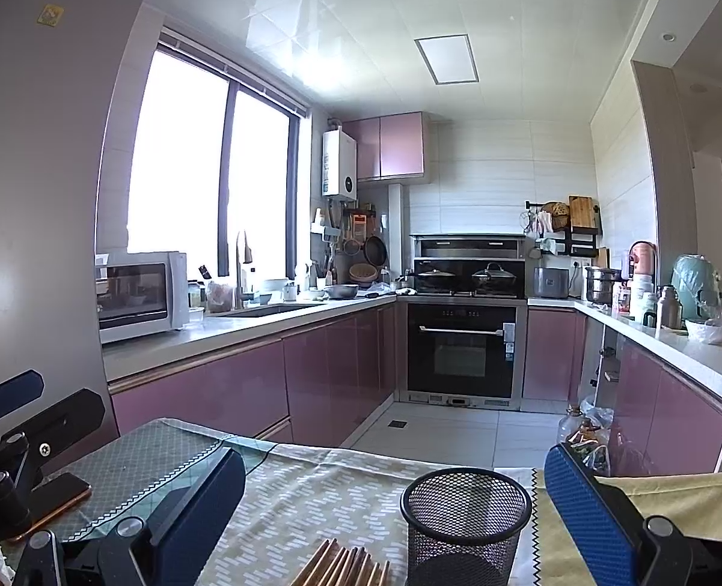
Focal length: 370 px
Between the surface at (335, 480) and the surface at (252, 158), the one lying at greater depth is the surface at (252, 158).
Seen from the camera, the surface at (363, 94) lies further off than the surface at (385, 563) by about 224 cm.
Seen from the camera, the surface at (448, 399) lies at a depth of 250 cm.
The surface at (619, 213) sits 198 cm from the camera.
